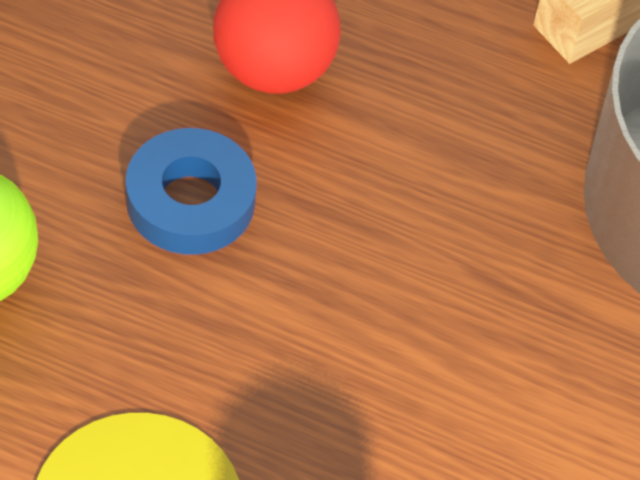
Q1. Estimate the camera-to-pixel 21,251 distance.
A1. 102.2 cm

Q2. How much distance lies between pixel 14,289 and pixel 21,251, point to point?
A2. 2.6 cm

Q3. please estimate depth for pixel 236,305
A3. 107.1 cm

